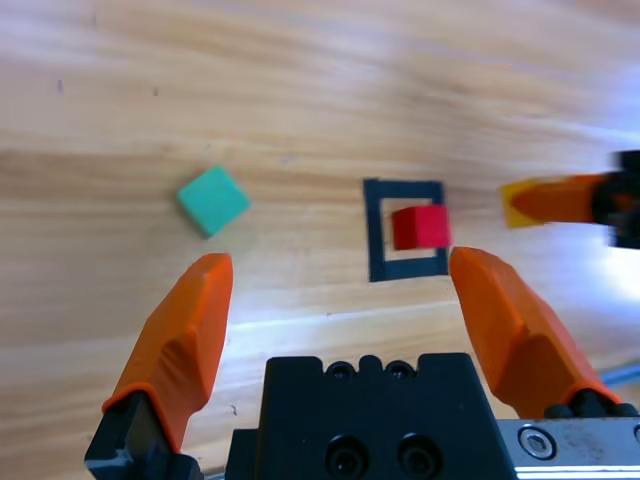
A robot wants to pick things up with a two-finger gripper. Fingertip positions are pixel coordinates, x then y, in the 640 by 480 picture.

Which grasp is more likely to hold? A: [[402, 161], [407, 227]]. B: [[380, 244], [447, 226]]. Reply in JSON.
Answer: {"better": "B", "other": "finger_hits_object"}

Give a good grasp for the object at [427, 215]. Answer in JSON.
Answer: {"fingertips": [[414, 197], [416, 263]]}

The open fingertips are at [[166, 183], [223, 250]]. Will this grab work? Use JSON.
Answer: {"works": true}

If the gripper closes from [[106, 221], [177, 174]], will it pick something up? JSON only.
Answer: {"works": false, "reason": "slips"}

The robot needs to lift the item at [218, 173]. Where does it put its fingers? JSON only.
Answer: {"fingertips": [[177, 230], [239, 184]]}

